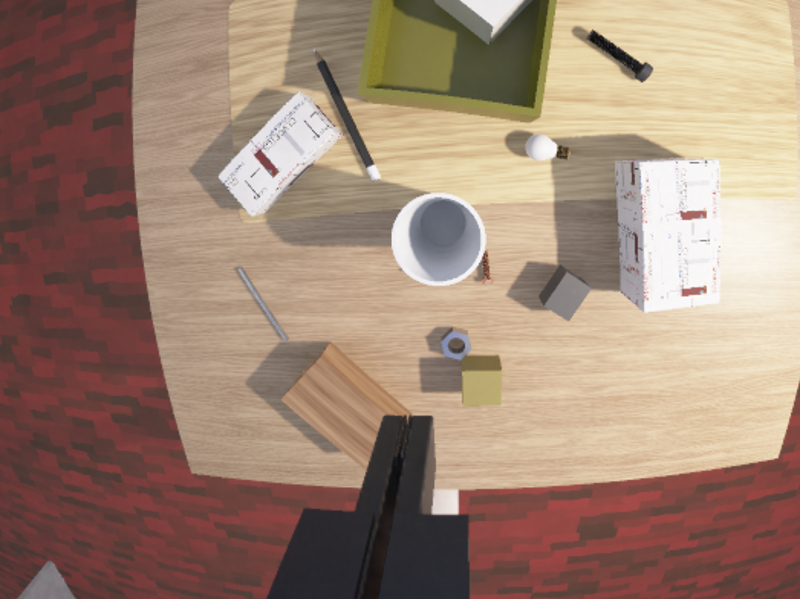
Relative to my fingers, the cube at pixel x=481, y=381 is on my right.
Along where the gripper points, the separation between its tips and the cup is 292 mm.
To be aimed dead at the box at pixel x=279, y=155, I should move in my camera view up.
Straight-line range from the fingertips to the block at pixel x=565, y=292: 288 mm.
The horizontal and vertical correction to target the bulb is 85 mm right and 101 mm up.
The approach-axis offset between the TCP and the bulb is 274 mm.
